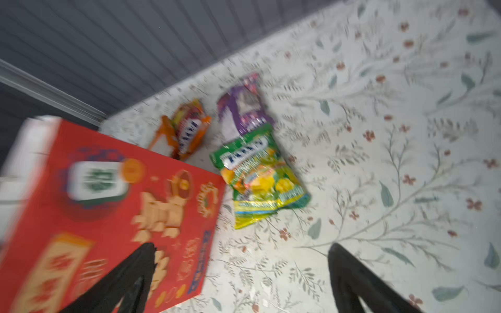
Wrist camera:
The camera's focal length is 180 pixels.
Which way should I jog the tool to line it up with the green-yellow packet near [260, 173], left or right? Pretty sure it's right.
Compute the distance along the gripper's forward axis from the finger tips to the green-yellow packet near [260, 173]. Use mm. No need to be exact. Still 205 mm.
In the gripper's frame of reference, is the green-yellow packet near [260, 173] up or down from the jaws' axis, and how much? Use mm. It's 88 mm down in the gripper's frame.
